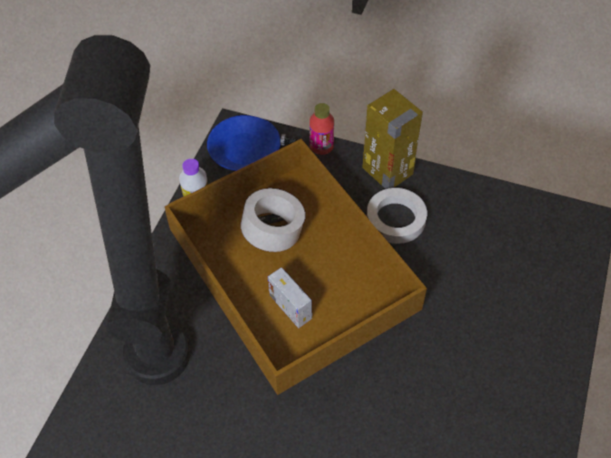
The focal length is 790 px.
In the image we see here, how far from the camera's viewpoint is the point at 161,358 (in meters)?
1.304

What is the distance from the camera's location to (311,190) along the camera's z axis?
155.6 centimetres

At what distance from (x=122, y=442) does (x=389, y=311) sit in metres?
0.487

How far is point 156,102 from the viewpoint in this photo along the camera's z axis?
272.6cm

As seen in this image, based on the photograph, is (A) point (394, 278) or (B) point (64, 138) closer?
(B) point (64, 138)

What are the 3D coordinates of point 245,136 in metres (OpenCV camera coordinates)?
(-0.125, -0.194, 1.637)

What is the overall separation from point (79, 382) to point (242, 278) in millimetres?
337

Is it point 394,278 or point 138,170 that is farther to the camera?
point 394,278

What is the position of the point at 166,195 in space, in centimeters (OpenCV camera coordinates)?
(-44.4, -10.8, 249.7)

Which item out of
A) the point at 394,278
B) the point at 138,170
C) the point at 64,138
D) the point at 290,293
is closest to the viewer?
the point at 64,138

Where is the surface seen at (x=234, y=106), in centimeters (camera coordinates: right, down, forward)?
(-24.4, -42.4, 271.1)

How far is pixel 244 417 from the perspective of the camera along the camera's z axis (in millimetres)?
1296

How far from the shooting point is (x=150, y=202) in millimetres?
2482

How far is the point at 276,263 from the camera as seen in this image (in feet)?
4.791

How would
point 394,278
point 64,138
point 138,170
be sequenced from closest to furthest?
1. point 64,138
2. point 138,170
3. point 394,278

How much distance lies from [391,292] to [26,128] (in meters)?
0.781

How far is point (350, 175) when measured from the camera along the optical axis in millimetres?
1580

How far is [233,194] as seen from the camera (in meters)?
1.532

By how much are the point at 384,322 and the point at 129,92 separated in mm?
702

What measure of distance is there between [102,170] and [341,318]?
0.630 metres

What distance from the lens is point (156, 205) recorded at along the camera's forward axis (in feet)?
8.114

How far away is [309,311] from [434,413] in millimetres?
267
